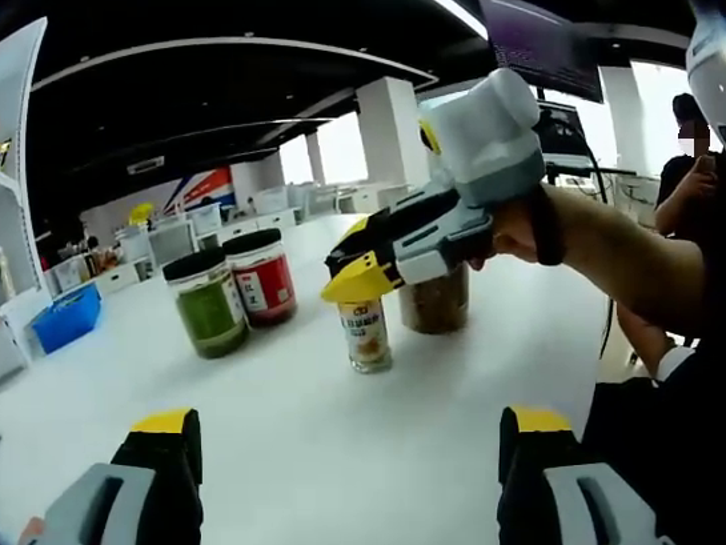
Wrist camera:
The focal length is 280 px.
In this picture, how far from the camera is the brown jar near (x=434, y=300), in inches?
Maybe 11.1 inches.

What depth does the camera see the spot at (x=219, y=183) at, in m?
About 6.036 meters.

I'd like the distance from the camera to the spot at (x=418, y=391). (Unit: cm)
It's roughly 21.8 centimeters from the lens.

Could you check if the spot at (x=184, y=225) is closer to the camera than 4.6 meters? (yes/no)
Yes

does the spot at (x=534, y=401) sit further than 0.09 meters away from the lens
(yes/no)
Yes

